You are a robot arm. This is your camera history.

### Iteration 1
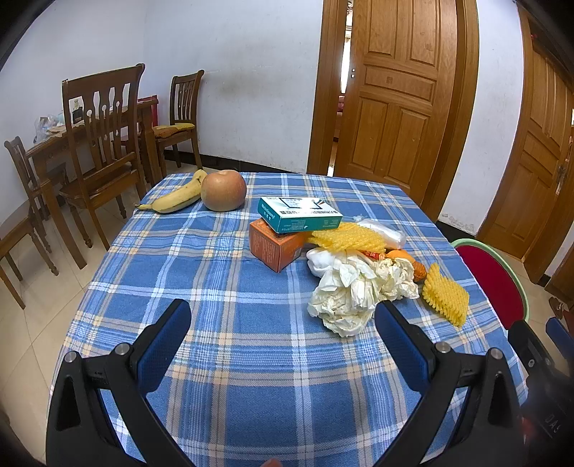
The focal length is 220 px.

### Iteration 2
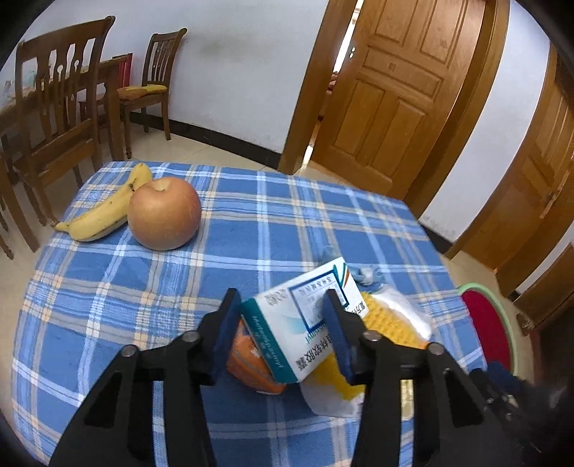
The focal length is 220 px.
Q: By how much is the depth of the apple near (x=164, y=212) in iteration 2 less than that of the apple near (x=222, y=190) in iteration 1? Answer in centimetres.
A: 14.5 cm
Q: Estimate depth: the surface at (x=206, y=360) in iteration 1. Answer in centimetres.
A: 16.2 cm
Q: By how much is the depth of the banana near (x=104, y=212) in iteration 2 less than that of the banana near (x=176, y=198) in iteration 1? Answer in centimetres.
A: 15.3 cm
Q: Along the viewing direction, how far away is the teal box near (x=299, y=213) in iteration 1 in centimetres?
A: 23.1 cm
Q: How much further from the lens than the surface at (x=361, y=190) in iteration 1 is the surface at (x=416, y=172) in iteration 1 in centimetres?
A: 90.8 cm
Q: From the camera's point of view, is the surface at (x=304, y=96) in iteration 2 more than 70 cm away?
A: Yep
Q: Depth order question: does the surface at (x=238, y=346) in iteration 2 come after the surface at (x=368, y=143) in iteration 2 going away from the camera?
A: Nope
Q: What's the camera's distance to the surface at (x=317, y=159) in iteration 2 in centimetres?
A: 163.8 cm
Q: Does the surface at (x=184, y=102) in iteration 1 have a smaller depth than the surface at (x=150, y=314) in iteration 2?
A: Nope
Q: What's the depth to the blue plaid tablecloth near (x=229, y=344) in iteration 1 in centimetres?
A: 17.7 cm
